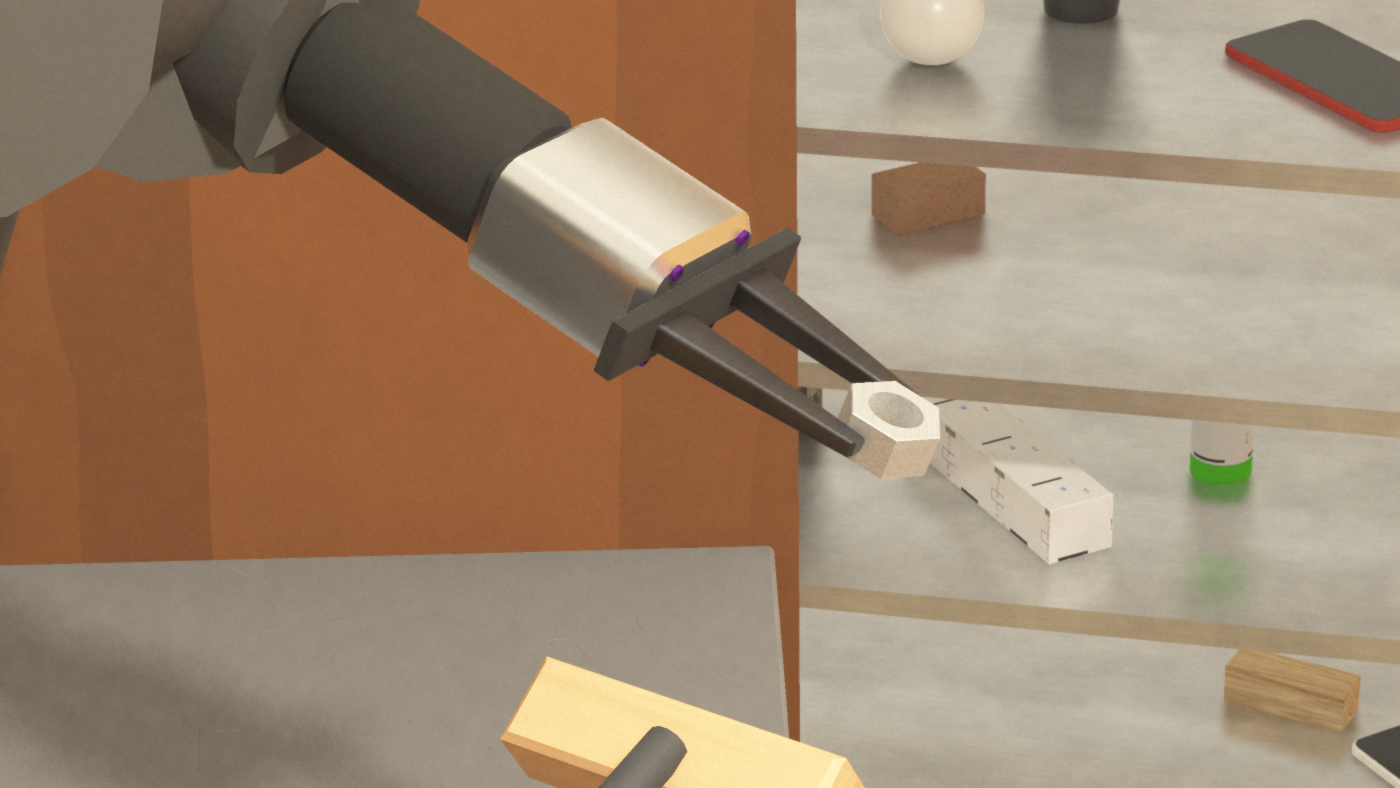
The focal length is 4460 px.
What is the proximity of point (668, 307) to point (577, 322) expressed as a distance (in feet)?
0.096

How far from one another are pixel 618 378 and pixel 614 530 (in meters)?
0.068

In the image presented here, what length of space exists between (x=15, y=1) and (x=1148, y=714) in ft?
6.933

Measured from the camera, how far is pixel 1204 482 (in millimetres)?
3055

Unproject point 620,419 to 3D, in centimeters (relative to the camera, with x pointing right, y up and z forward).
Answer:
(-3.1, -1.0, 175.2)

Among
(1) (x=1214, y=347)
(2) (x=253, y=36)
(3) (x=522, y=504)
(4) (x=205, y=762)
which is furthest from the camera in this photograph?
(1) (x=1214, y=347)

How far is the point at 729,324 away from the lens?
5.690ft

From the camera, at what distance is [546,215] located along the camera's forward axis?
1242 millimetres

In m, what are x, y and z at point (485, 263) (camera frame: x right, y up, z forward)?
(-0.061, 0.037, 1.258)

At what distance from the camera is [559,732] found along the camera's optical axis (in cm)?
111.7

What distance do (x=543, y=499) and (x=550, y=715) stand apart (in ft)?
2.129

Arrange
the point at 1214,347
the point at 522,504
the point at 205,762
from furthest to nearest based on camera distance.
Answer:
the point at 1214,347 > the point at 522,504 > the point at 205,762

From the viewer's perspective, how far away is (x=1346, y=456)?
3.085 m

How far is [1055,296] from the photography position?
2.942 metres

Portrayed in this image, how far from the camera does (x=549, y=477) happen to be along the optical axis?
1.763m

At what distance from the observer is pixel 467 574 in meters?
1.764

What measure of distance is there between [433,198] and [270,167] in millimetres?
67

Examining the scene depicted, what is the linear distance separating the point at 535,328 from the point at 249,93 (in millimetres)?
466

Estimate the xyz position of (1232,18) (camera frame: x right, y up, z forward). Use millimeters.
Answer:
(350, 247, 2932)

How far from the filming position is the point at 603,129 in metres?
1.277

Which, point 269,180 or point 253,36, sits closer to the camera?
point 253,36

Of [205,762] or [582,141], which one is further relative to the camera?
[205,762]
